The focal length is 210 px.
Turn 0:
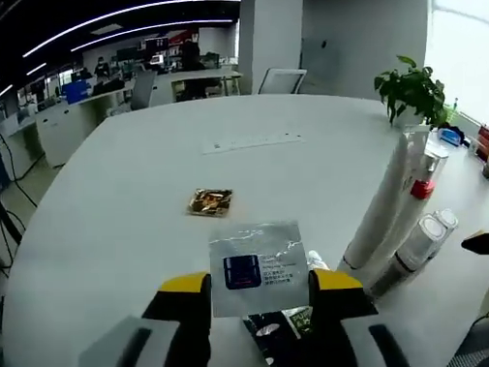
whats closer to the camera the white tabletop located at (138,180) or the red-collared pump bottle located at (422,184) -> the red-collared pump bottle
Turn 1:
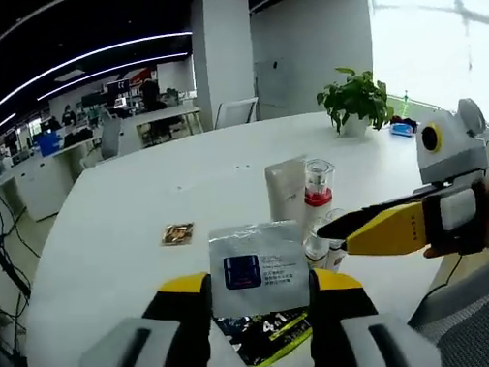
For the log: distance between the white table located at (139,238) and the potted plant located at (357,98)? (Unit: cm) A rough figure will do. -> ~95 cm
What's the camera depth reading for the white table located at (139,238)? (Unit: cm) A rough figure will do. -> ~40 cm
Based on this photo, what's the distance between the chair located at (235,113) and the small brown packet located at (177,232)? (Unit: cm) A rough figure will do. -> ~110 cm
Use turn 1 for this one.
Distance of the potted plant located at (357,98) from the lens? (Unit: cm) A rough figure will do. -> ~75 cm
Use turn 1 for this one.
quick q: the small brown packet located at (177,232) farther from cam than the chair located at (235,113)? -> no
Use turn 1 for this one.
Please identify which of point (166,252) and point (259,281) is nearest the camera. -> point (259,281)
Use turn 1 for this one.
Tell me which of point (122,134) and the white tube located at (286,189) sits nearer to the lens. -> the white tube located at (286,189)
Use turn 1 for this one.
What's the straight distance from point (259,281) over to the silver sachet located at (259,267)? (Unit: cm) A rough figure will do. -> ~1 cm
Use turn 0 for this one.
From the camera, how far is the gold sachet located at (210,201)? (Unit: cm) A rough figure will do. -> ~33 cm
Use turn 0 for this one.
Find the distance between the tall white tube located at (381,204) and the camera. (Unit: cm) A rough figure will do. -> ~14 cm
